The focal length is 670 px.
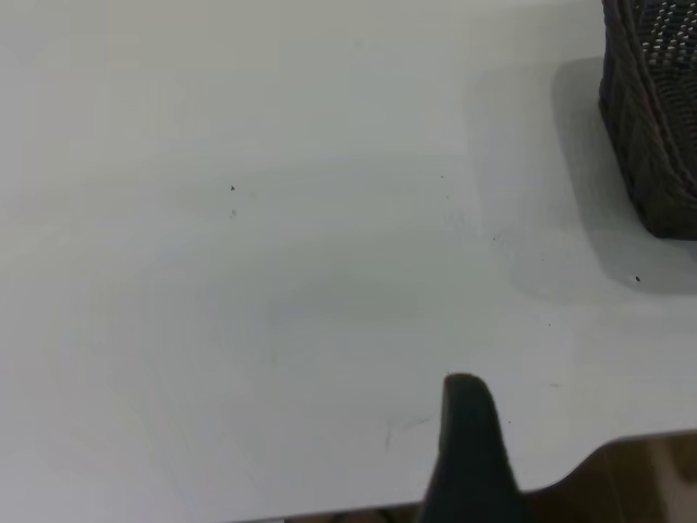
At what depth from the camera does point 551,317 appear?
1.451ft

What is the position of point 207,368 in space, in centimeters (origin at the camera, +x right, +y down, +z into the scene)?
(-9.4, 6.3, 42.5)

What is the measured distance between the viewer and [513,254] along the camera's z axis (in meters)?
0.46

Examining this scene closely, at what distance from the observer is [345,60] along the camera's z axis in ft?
1.74

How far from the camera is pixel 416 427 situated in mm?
105

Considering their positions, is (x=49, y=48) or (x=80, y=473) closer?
(x=80, y=473)

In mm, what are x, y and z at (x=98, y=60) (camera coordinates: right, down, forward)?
(-202, -165, 530)

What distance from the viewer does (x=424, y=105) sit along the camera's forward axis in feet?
1.69

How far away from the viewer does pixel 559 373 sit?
0.43 metres

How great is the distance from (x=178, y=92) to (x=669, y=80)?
369 millimetres

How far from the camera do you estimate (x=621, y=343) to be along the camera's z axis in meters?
0.43

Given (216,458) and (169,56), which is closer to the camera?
(216,458)

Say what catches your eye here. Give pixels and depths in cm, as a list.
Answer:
- basket [653, 119]: 41.7 cm

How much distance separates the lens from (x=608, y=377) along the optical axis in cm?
42.5

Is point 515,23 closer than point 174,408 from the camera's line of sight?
No

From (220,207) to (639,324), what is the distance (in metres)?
0.30

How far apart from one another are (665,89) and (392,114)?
0.660 feet

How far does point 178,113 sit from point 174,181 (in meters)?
0.06
